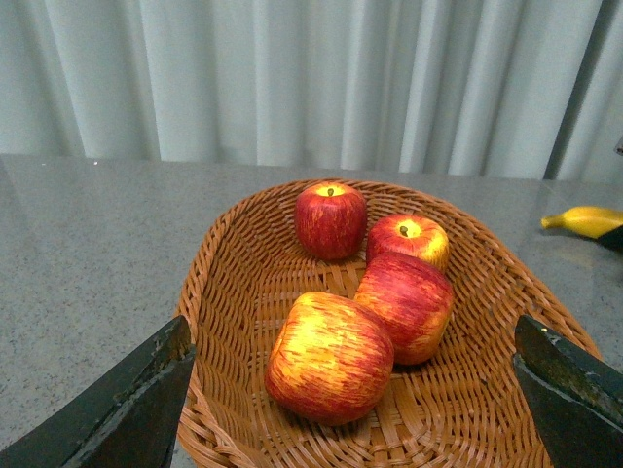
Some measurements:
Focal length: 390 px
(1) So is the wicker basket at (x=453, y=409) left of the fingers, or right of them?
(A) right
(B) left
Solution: (A)
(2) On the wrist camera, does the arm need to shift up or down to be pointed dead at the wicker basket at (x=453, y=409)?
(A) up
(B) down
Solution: (B)
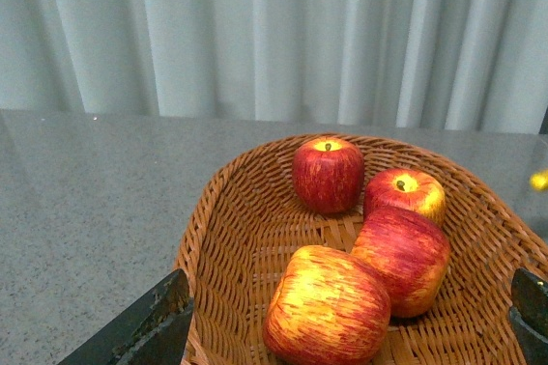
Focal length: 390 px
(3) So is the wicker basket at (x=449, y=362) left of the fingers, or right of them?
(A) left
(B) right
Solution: (B)
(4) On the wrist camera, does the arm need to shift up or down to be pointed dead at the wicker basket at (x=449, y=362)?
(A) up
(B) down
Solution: (B)
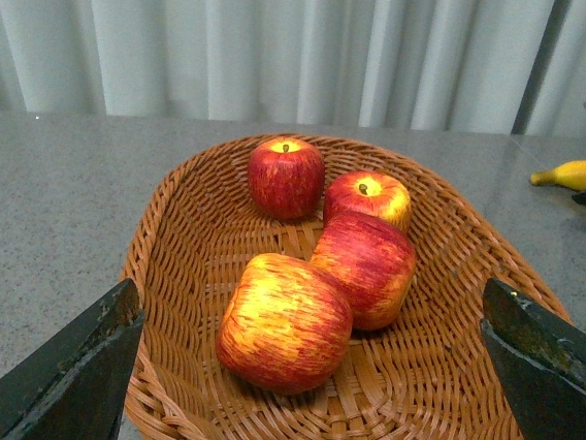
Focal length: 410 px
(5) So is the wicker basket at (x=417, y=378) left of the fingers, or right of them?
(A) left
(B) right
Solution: (B)
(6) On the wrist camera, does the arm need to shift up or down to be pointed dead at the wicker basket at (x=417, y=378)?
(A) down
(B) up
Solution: (A)
